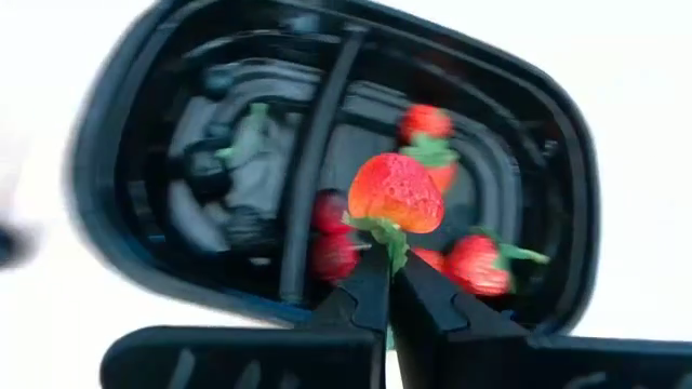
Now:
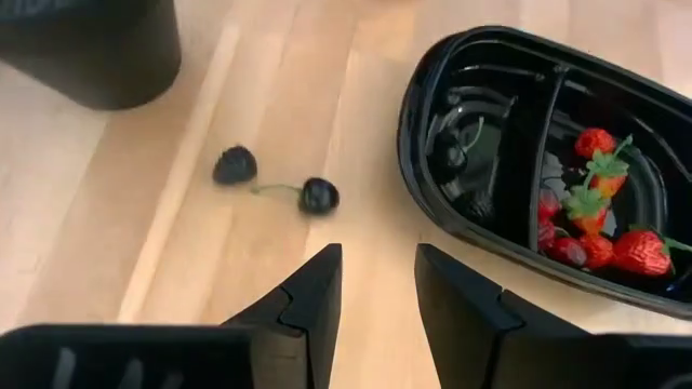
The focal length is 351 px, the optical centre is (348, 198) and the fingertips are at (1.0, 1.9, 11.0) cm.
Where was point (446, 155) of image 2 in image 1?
[192, 162]
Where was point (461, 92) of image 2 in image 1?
[231, 70]
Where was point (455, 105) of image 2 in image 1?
[226, 89]
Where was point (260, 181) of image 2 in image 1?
out of view
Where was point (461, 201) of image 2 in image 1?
[222, 224]
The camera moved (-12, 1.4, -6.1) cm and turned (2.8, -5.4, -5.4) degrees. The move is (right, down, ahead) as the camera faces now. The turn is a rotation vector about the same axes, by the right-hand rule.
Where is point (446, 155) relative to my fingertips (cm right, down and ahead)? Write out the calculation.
Same point in image 1: (192, 162)
Lens distortion: small
Corrected for the turn = (192, 162) rotated by (-2.8, 5.4, 5.4) degrees = (234, 168)
Parallax in x = 234 - 446 = -212 px
Pixels from centre = 234 - 348 = -114 px
Depth = (focal length * move right - pixels from centre * move ahead) / parallax = (351 * (-12) - (-114) * (-6.1)) / (-212) = (-4212 - 695.4) / (-212) = -4907.4 / (-212) = 23.1 cm
Right of the camera = (x - centre x) * depth / focal length = (446 - 348) * 23.1 / 351 = 6.4 cm
Down from the camera = (y - centre y) * depth / focal length = (155 - 198) * 23.1 / 351 = -2.8 cm
From the fingertips = (right, down, depth) - fingertips = (6.4, -2.8, 23.1) - (1.0, 1.9, 11.0) = (5.4, -4.7, 12.1) cm
Would the fingertips close on that exact spot? no
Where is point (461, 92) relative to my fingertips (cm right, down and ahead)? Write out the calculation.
Same point in image 1: (231, 70)
Lens distortion: small
Corrected for the turn = (231, 70) rotated by (-2.8, 5.4, 5.4) degrees = (279, 84)
Parallax in x = 279 - 461 = -182 px
Pixels from centre = 279 - 348 = -69 px
Depth = (focal length * move right - pixels from centre * move ahead) / parallax = (351 * (-12) - (-69) * (-6.1)) / (-182) = (-4212 - 420.9) / (-182) = -4632.9 / (-182) = 25.5 cm
Right of the camera = (x - centre x) * depth / focal length = (461 - 348) * 25.5 / 351 = 8.2 cm
Down from the camera = (y - centre y) * depth / focal length = (92 - 198) * 25.5 / 351 = -7.7 cm
From the fingertips = (right, down, depth) - fingertips = (8.2, -7.7, 25.5) - (1.0, 1.9, 11.0) = (7.2, -9.6, 14.5) cm
Would the fingertips close on that exact spot? no
